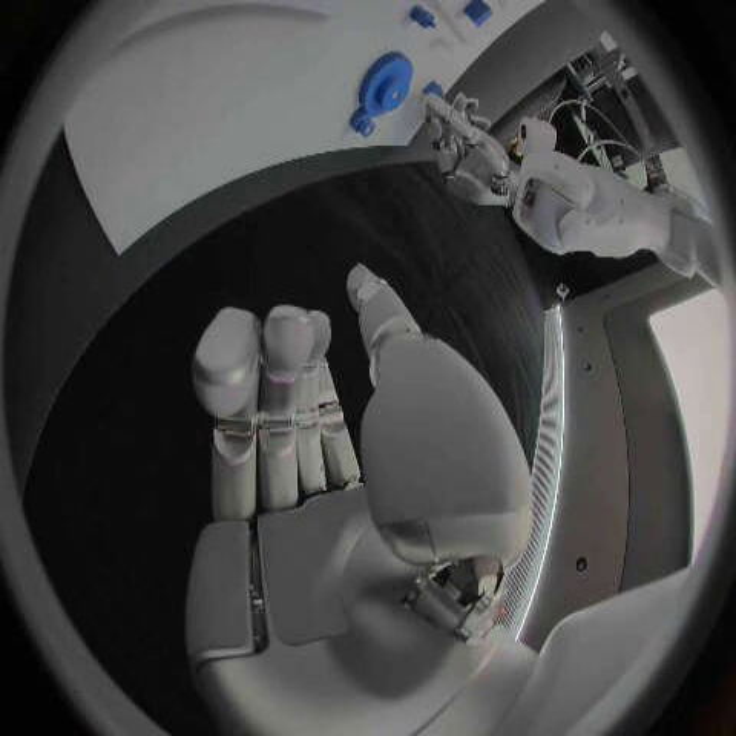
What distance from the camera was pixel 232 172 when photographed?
0.423 ft

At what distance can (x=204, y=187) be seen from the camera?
119 millimetres

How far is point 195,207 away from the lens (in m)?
0.127

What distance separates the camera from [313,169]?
0.690ft

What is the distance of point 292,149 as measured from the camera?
0.514 feet

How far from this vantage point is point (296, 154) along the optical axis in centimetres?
16.6

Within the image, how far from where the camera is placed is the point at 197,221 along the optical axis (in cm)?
13.9

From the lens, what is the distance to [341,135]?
0.595ft

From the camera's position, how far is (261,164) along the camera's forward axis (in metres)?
0.146
